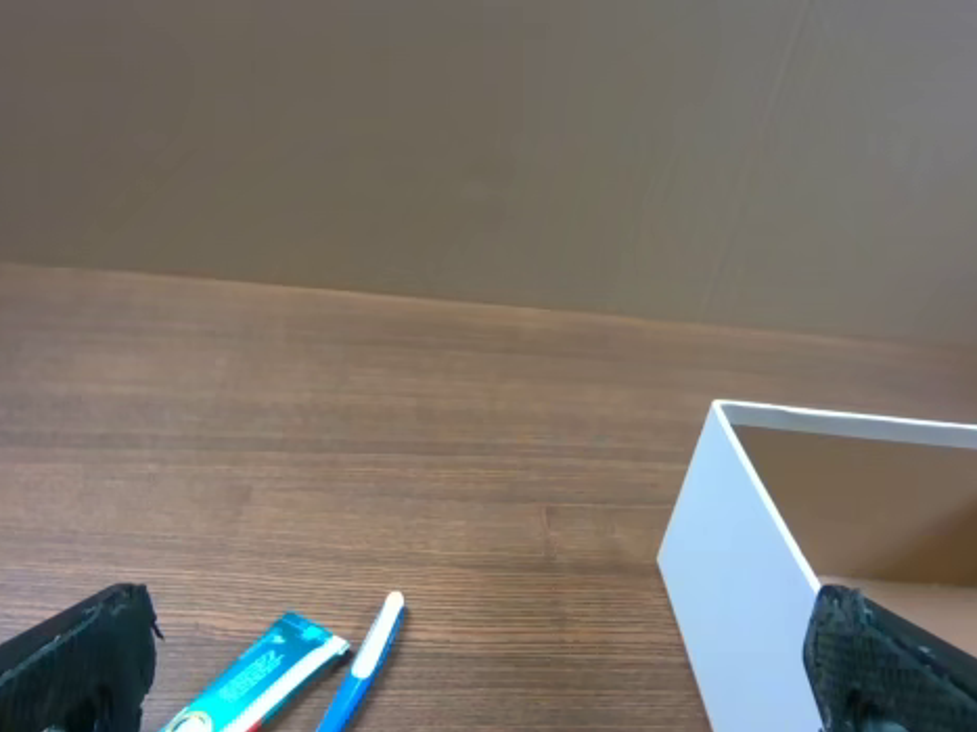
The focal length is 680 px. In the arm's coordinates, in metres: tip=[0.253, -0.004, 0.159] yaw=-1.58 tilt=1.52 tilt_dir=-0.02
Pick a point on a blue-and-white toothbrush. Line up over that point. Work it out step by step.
Blue-and-white toothbrush: pixel (373, 651)
Spot straight below the gripper: below the image
Error right in the image ≈ -0.024 m
Error up in the image ≈ 0.120 m
Image right, in the arm's axes = (cos(yaw), sin(yaw)) = (cos(-1.58), sin(-1.58)) = (-0.009, -1.000)
Image up, in the arm's axes = (-sin(yaw), cos(yaw)) = (1.000, -0.009)
Move = error right × image right + error up × image up = -0.024 × (-0.009, -1.000) + 0.120 × (1.000, -0.009) = (0.120, 0.023) m
Goal = tip + move = (0.253, -0.004) + (0.120, 0.023) = (0.373, 0.019) m
Length of the move = √(0.120² + 0.023²) = 0.122 m
Already lined up (within 0.02 m)? 0.122 ≥ 0.02, so no
